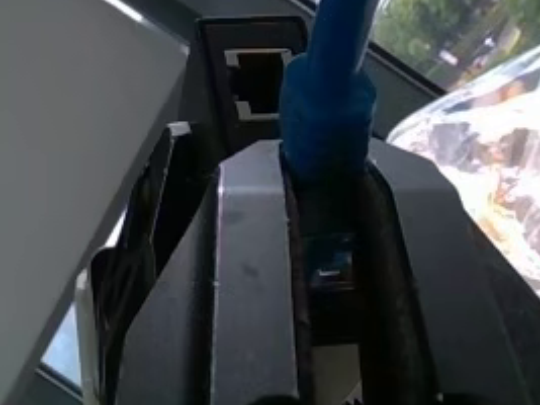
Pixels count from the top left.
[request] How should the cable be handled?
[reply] Hold it gently by its plug and keep it straight, without bending or yanking the cord.
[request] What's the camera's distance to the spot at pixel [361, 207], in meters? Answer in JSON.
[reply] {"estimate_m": 0.09}
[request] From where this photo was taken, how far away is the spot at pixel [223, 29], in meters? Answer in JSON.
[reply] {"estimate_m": 0.17}
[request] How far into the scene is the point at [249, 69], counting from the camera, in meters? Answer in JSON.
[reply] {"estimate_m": 0.15}
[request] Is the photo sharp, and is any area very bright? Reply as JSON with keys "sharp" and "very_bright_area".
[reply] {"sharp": false, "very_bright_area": true}
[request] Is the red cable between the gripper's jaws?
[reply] There is a cable at the jaws, but it's blue, not red.
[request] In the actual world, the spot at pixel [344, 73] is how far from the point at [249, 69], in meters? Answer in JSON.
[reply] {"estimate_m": 0.08}
